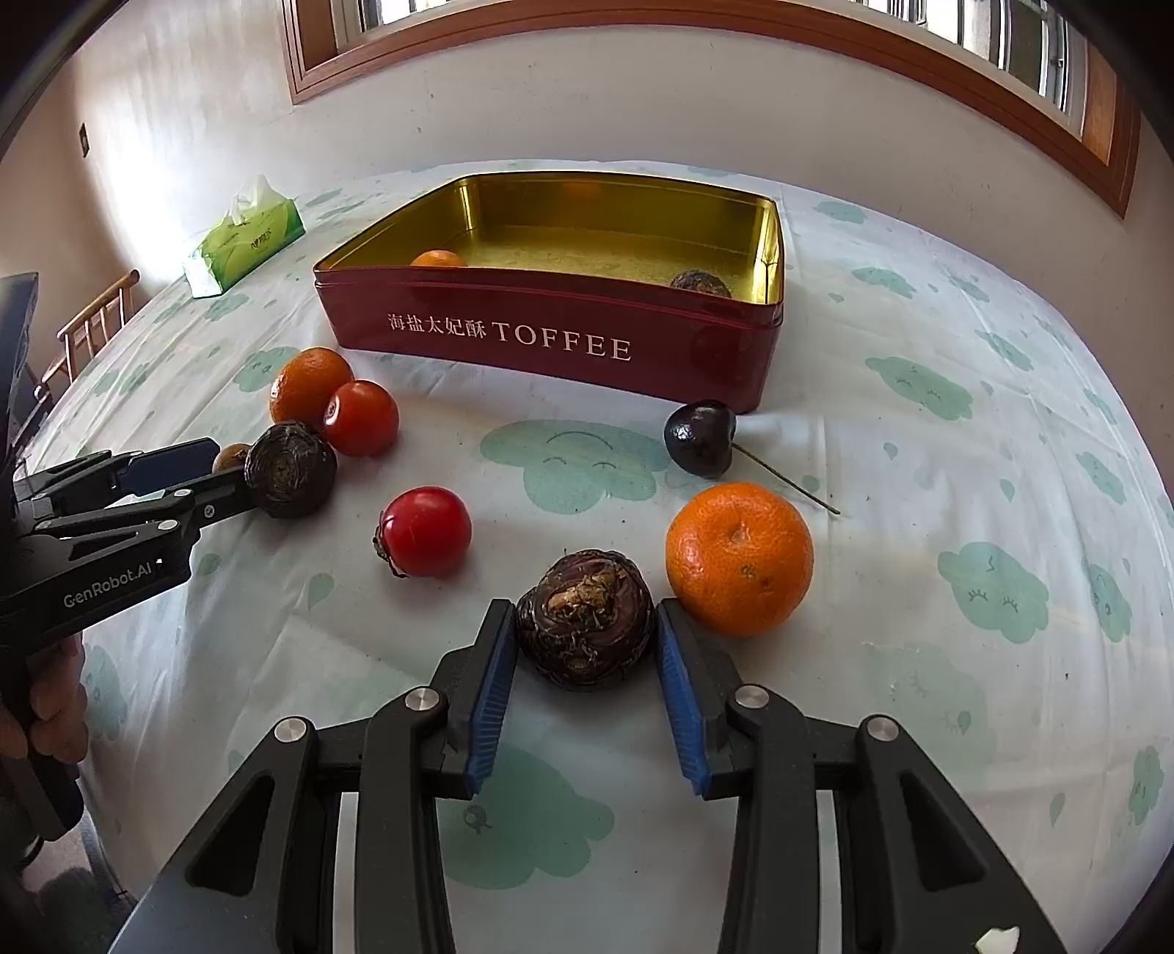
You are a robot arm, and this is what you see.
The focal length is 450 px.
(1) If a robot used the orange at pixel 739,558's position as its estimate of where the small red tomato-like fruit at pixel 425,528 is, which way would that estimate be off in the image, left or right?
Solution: right
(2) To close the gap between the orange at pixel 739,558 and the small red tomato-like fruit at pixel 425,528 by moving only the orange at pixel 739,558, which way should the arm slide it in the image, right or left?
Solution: left
